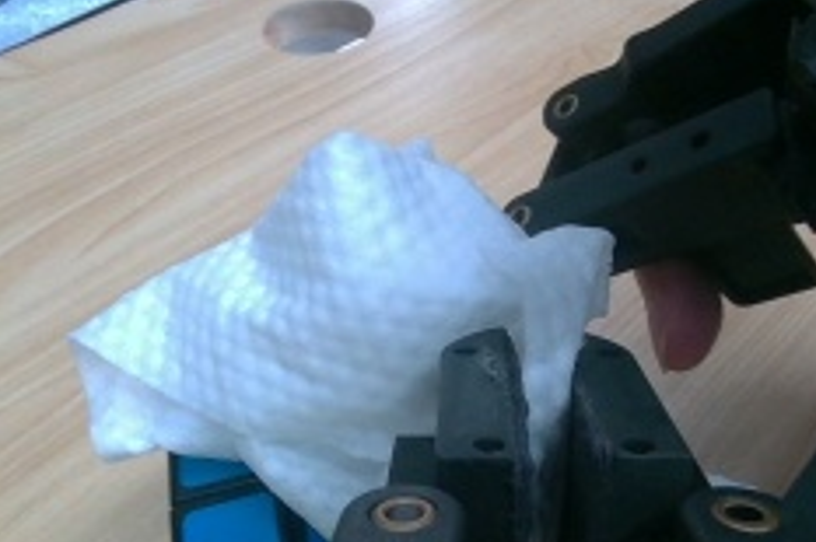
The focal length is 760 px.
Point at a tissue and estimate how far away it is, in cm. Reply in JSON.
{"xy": [260, 361], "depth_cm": 10.1}
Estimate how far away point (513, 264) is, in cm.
9.5
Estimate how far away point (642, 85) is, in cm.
12.5
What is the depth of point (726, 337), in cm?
22.3
